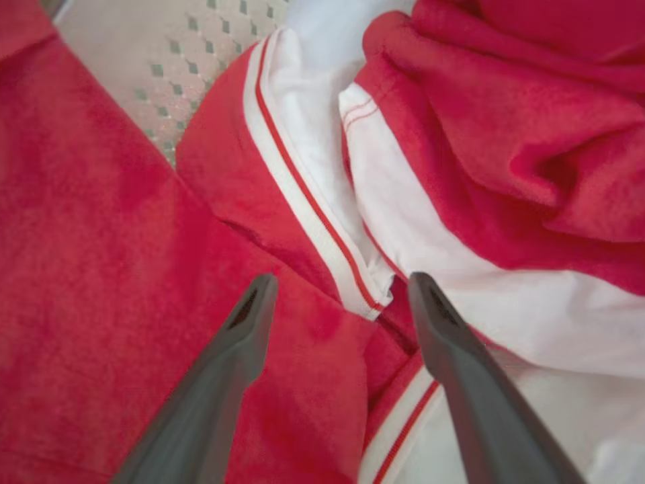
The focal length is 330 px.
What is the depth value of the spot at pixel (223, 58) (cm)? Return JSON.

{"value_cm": 18.1}

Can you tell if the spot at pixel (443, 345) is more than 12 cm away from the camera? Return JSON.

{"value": false}

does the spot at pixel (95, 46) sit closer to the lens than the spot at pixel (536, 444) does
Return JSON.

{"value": false}

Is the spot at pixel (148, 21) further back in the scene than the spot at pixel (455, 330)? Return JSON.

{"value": true}

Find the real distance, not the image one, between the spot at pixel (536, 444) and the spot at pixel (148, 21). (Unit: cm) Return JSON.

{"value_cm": 18.7}

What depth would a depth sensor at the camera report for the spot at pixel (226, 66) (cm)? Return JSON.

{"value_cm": 18.5}

